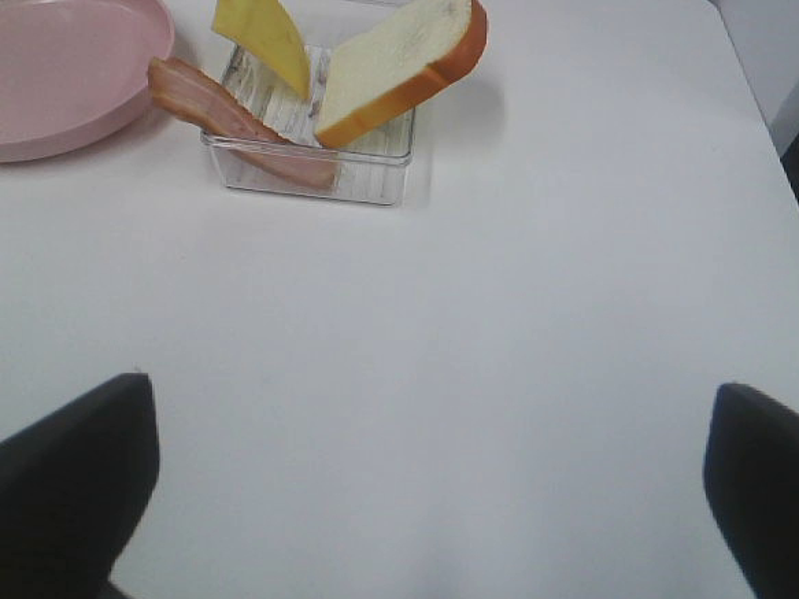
If a robot that mixes up left and right were told to grab the one on the left in this view, which of the crust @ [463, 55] or the yellow cheese slice @ [251, 17] would it grab?
(a) the crust
(b) the yellow cheese slice
(a) the crust
To help someone find the yellow cheese slice @ [251, 17], should I tell them to look right of the crust in the image?
(a) yes
(b) no
(b) no
